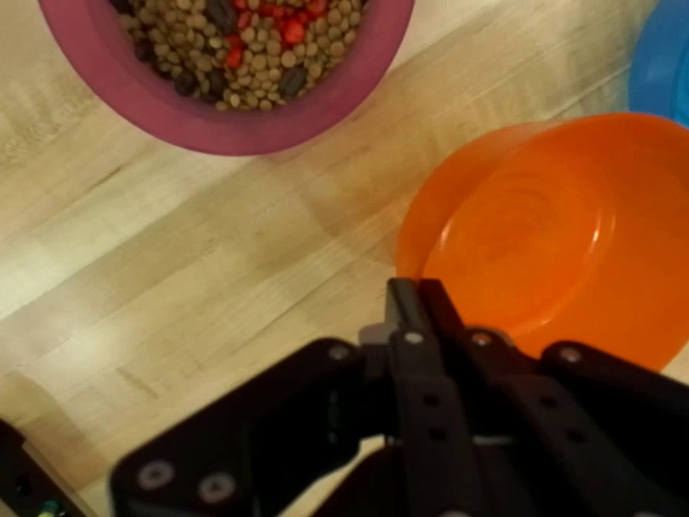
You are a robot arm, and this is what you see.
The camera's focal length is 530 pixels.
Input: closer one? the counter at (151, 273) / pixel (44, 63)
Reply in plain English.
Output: The nearer to the camera, of the counter at (151, 273) and pixel (44, 63), is pixel (44, 63).
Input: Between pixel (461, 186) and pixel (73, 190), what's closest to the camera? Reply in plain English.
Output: Comparing pixel (461, 186) with pixel (73, 190), the nearer to the camera is pixel (461, 186).
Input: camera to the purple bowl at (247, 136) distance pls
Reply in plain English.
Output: The distance between the lens and the purple bowl at (247, 136) is 190 mm.
